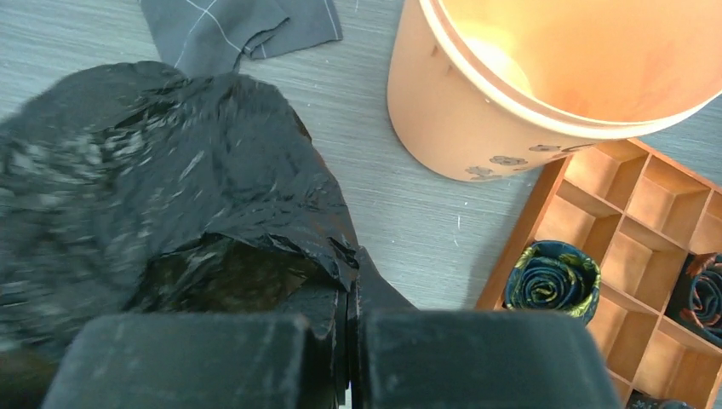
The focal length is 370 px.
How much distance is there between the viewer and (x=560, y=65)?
0.429 meters

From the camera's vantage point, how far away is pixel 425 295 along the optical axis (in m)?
0.440

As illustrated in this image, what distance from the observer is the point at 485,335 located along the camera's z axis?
34 mm

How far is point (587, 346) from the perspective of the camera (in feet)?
0.109

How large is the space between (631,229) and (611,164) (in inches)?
3.53

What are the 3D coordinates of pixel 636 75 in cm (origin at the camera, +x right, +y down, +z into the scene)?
(25.2, -12.0, 32.8)

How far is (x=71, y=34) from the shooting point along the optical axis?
17.84 inches

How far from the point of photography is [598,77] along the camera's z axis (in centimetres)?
37.8

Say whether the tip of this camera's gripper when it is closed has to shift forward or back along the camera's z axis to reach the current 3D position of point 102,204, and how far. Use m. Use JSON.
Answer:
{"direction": "forward", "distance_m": 0.037}

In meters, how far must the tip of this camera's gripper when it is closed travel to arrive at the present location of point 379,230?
0.299

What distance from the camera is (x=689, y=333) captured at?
15.99 inches

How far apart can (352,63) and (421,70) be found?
0.210m

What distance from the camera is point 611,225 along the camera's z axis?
1.403 ft

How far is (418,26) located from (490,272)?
306 mm

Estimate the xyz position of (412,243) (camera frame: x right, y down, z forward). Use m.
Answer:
(0.068, 0.041, 0.447)

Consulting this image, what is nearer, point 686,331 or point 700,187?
point 686,331

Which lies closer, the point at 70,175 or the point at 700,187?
the point at 70,175

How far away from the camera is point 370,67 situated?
0.473 metres

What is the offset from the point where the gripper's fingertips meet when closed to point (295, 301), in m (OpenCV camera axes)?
(-0.012, 0.005, -0.059)

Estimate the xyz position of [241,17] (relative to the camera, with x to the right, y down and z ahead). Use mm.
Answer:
(-141, -235, 449)

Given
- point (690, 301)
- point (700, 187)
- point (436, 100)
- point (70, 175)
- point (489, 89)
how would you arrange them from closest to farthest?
1. point (70, 175)
2. point (489, 89)
3. point (436, 100)
4. point (690, 301)
5. point (700, 187)

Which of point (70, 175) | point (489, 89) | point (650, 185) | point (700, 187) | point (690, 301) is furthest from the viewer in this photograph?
point (650, 185)

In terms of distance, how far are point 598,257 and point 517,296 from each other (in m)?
0.113

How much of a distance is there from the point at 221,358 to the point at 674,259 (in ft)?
1.816

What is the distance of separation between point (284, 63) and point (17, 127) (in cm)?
32.0

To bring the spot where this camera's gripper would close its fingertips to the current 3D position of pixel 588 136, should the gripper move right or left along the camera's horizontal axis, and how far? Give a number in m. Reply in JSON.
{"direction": "right", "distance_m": 0.148}

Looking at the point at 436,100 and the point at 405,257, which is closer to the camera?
the point at 436,100
